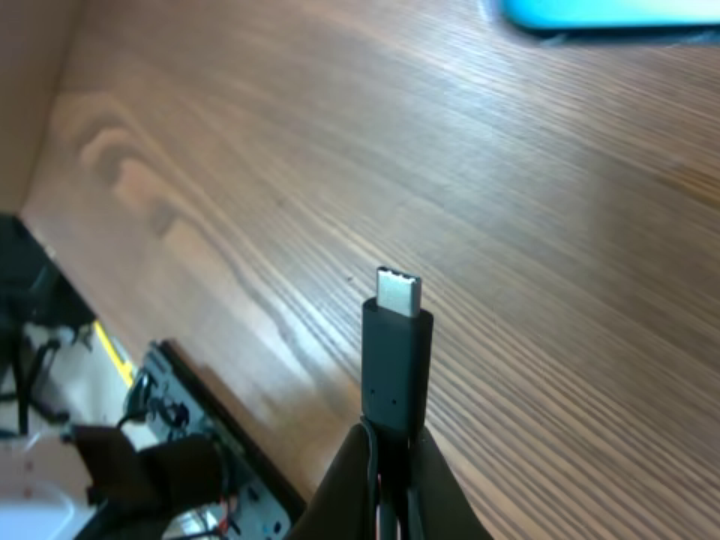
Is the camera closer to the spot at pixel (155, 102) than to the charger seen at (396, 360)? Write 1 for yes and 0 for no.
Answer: 0
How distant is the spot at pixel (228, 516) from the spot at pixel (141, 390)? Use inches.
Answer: approx. 6.6 inches
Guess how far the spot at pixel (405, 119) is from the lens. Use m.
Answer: approx. 0.369 metres
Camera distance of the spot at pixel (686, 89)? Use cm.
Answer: approx. 26.3 centimetres
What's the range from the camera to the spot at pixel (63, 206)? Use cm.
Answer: approx. 67.3 centimetres
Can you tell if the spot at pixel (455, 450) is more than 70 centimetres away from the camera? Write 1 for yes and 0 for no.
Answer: 0
